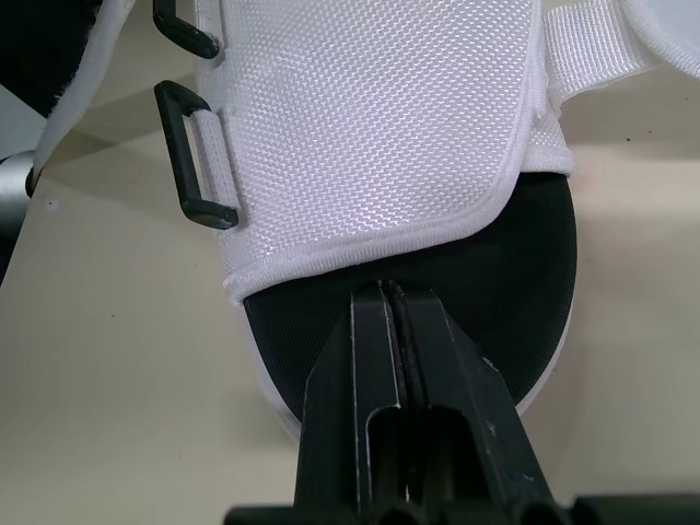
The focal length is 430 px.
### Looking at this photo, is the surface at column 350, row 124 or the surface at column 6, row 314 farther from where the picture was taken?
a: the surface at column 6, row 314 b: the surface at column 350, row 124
a

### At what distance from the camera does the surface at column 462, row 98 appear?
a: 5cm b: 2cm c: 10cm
c

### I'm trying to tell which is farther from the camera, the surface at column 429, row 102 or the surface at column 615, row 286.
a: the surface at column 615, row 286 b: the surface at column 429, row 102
a

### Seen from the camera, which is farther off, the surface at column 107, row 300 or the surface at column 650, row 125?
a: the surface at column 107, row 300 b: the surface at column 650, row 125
b

